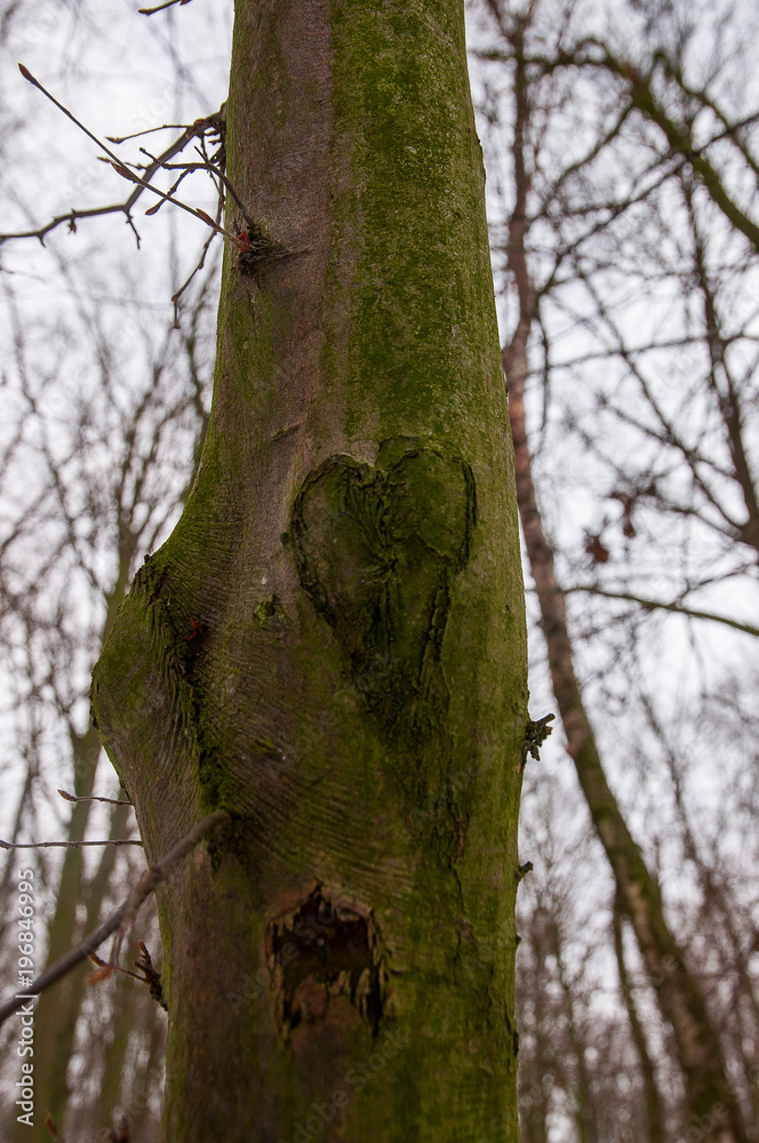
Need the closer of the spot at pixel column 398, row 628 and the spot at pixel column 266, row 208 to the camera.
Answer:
The spot at pixel column 398, row 628 is closer.
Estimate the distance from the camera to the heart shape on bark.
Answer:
55.9 cm from the camera.
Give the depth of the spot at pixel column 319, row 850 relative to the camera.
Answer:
It's about 52.3 cm away.
